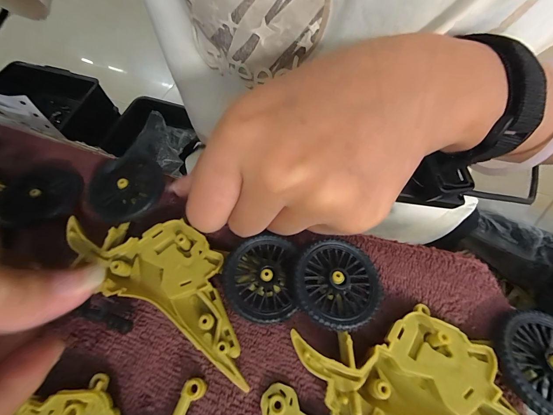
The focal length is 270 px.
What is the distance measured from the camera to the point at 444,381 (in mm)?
99

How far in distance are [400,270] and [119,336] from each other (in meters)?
0.129

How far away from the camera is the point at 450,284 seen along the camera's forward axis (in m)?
0.121

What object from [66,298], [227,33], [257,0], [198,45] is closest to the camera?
[66,298]

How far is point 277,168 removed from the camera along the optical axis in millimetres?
83

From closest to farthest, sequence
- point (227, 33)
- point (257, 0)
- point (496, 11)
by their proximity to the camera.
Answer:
point (496, 11), point (257, 0), point (227, 33)

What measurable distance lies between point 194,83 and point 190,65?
0.013m

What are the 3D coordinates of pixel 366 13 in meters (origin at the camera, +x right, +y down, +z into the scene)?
(0.047, -0.100, 0.140)

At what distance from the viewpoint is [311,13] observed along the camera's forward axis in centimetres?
15.3

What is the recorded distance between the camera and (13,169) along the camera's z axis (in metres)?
0.158

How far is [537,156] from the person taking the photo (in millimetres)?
148

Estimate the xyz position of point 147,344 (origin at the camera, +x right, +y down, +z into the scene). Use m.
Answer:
(-0.055, 0.059, 0.116)

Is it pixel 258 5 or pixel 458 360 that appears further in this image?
pixel 258 5

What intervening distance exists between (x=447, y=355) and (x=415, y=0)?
0.509 feet

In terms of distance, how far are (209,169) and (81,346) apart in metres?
0.098

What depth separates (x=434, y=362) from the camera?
102 millimetres

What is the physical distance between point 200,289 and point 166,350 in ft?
0.094

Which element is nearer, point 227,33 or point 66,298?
point 66,298

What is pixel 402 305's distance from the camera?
0.118m

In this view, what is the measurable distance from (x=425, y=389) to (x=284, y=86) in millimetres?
120

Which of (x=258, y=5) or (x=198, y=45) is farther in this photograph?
(x=198, y=45)

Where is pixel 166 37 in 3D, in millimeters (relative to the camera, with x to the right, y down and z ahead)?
(-82, -127, 201)

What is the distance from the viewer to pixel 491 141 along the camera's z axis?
12.4 cm
